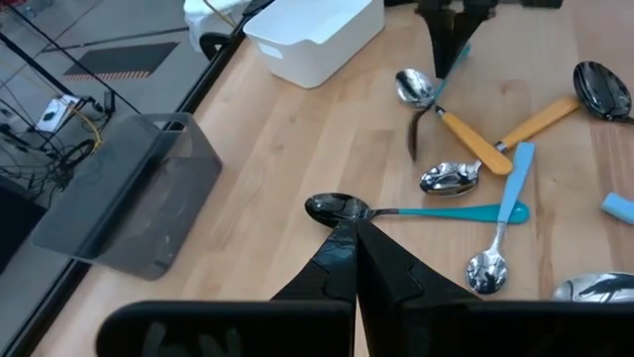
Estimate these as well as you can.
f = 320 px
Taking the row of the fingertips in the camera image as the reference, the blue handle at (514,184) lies above it.
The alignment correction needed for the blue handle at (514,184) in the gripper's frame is 16.5 cm right and 4.6 cm down.
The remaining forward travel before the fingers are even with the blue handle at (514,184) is 17.3 cm.
